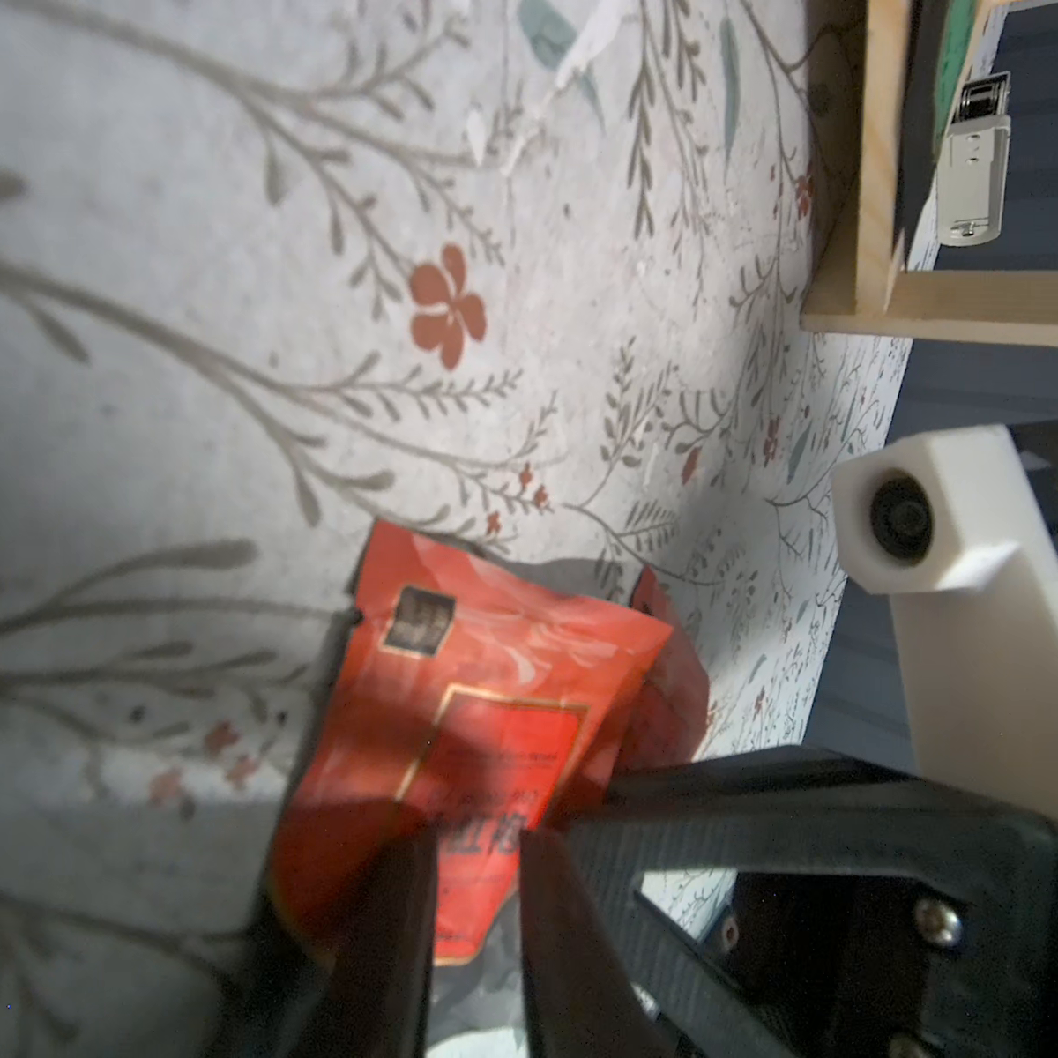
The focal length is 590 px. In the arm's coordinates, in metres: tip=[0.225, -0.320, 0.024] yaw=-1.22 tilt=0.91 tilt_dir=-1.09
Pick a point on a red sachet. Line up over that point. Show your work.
Red sachet: pixel (491, 670)
Going straight down, the gripper lands at: (450, 849)
Offset right in the image ≈ 0.009 m
Offset up in the image ≈ 0.029 m
Image right, in the arm's axes = (cos(yaw), sin(yaw)) = (cos(-1.22), sin(-1.22)) = (0.344, -0.939)
Image up, in the arm's axes = (-sin(yaw), cos(yaw)) = (0.939, 0.344)
Move = offset right × image right + offset up × image up = 0.009 × (0.344, -0.939) + 0.029 × (0.939, 0.344) = (0.030, 0.002) m
Target = tip + move = (0.225, -0.320) + (0.030, 0.002) = (0.255, -0.318) m
Distance to move = √(0.030² + 0.002²) = 0.030 m
Already lined up (within 0.02 m)? 0.030 ≥ 0.02, so no
